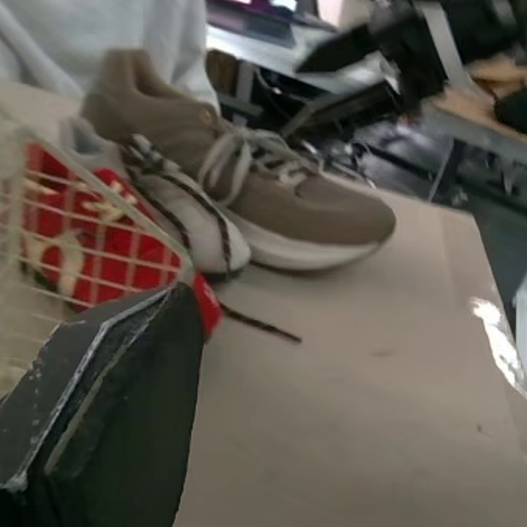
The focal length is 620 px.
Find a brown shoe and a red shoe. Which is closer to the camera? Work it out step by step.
Brown shoe: pixel (302, 223), depth ~ 42.1 cm
Red shoe: pixel (84, 246), depth ~ 33.1 cm
Comparison: 33.1 < 42.1
Closer: red shoe
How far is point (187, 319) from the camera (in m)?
0.092
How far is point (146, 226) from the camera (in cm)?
21.2
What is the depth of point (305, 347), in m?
0.373
